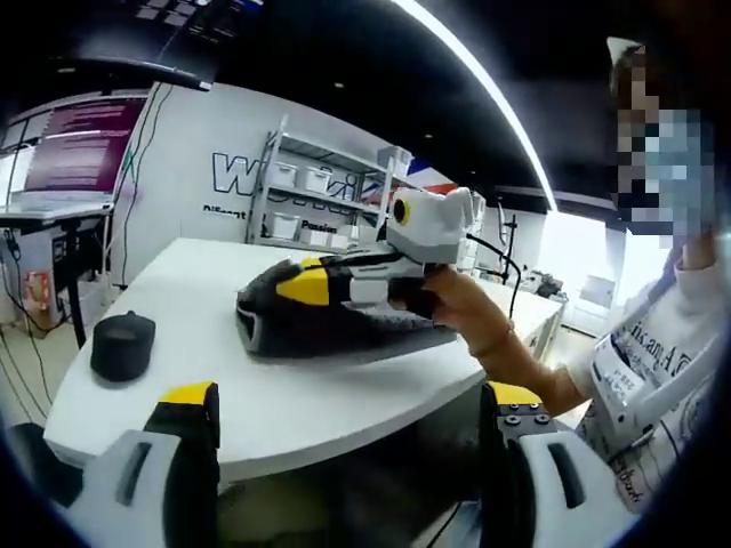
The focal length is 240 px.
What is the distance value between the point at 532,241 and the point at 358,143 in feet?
15.536

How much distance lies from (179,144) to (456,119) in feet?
11.634

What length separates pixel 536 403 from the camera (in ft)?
0.240

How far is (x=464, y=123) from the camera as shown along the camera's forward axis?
2.775m

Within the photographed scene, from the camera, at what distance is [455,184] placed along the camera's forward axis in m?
5.098

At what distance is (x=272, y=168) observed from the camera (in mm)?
2055

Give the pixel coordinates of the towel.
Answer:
(343, 325)

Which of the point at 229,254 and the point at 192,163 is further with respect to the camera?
the point at 192,163

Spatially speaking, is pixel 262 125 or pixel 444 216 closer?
pixel 444 216

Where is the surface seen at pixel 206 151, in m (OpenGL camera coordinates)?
(-1.685, 1.385, -2.037)

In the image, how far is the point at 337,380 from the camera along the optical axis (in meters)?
0.211

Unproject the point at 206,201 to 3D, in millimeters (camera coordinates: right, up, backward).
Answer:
(-1689, 826, -2223)

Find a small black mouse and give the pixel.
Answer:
[122, 346]

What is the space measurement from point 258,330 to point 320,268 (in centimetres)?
8.3

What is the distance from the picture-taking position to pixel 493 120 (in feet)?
7.998

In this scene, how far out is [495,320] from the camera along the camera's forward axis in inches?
8.75

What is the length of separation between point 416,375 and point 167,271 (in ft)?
1.693

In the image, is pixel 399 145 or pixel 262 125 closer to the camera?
pixel 262 125

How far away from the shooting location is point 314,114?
2727mm
